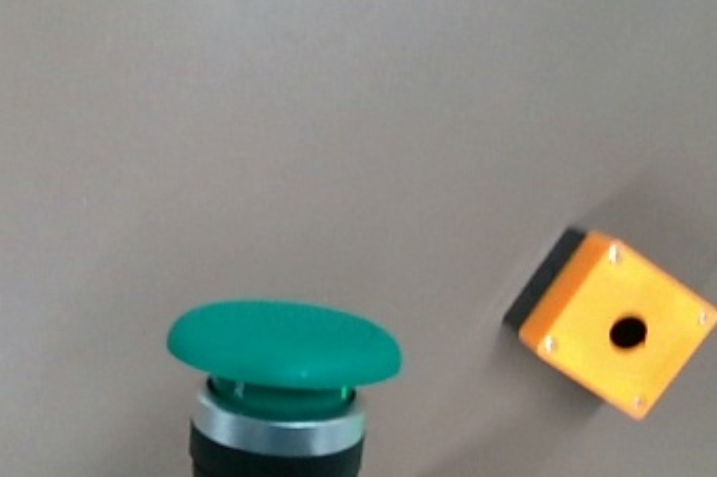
How far does the camera sit from the green cap at (279,349)?
A. 13.4 cm
B. 7.3 cm
A
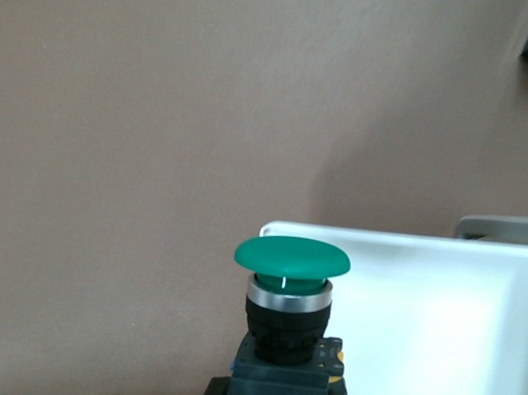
How far does the camera sit from the green button at (291,257)?
A. 25.6 cm
B. 13.3 cm
B
